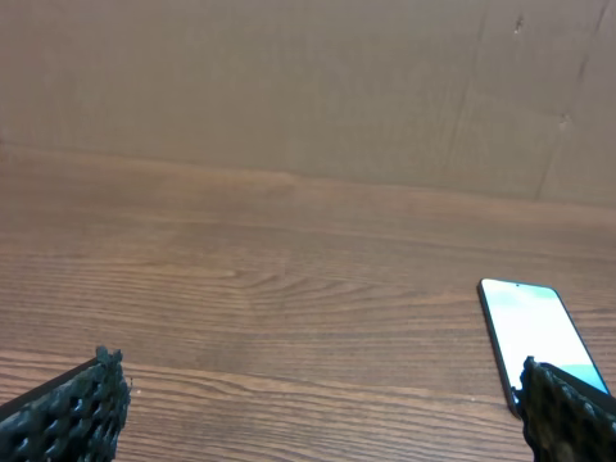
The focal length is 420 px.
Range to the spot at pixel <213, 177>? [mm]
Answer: 592 mm
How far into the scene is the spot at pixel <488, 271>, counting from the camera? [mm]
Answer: 436 mm
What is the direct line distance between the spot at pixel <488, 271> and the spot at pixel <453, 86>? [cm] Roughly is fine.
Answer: 26 cm
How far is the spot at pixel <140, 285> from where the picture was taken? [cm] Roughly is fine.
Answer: 38 cm
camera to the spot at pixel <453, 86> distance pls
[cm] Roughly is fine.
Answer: 55 cm
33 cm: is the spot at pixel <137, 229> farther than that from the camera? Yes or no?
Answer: yes
